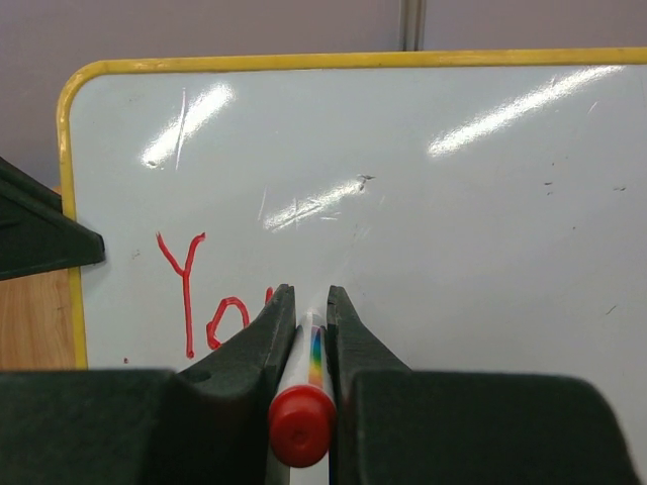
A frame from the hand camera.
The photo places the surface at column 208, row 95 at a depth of 17.9 cm.
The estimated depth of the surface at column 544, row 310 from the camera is 17.2 cm.
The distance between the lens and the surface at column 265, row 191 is 18.3 cm.
